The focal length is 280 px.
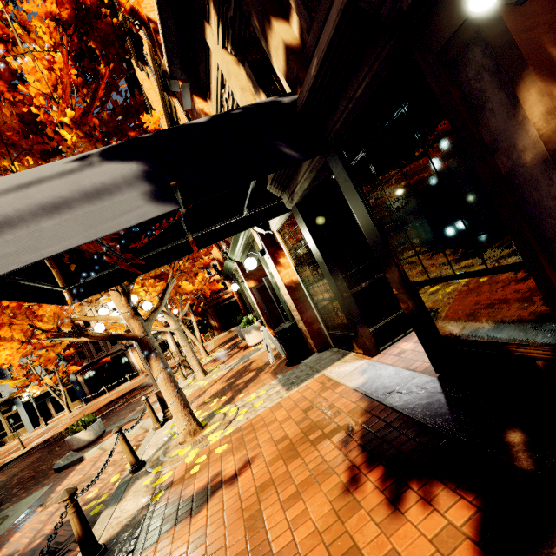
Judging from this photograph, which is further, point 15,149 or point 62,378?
point 62,378

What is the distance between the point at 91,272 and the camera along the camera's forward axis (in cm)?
388

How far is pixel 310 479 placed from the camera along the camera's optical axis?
9.09 ft

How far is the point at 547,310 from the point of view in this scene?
6.79 ft

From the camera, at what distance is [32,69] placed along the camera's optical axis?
4547 millimetres

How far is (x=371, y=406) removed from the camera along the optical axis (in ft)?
11.4

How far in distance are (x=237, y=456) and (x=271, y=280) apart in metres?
4.77

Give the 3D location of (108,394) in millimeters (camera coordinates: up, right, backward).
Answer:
(-10639, -15464, -25312)

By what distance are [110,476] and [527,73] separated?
8368mm

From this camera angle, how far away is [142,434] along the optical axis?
770 centimetres

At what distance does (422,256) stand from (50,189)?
3.63 meters

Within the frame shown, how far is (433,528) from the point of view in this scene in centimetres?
181

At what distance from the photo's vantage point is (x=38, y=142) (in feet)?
12.8

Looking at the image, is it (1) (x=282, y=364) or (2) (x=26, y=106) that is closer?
(2) (x=26, y=106)

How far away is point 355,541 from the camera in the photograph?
1.97 meters

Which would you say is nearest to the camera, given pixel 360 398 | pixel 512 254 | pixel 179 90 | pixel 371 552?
pixel 371 552

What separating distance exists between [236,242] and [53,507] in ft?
24.6

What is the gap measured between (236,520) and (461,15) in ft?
14.3

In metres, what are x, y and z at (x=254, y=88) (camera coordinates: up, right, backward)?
(3.19, -0.39, -4.67)

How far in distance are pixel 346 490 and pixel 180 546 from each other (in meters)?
1.79

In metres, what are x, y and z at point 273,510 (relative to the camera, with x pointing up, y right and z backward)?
(-2.18, -0.04, -2.61)

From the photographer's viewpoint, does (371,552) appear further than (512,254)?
No

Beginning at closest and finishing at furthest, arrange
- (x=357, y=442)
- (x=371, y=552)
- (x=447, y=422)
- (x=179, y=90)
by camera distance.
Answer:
(x=371, y=552)
(x=447, y=422)
(x=357, y=442)
(x=179, y=90)
